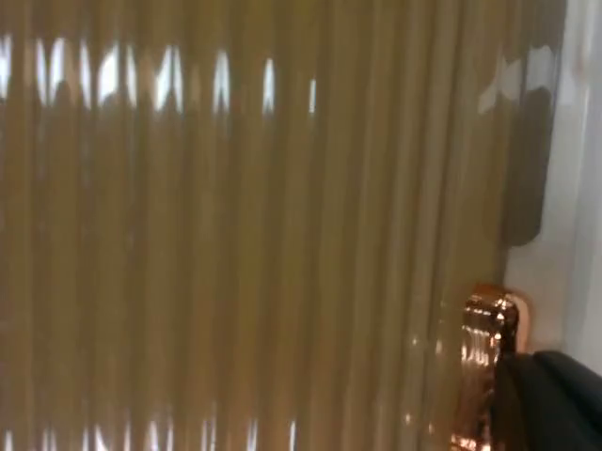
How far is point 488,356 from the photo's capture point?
12.7 centimetres
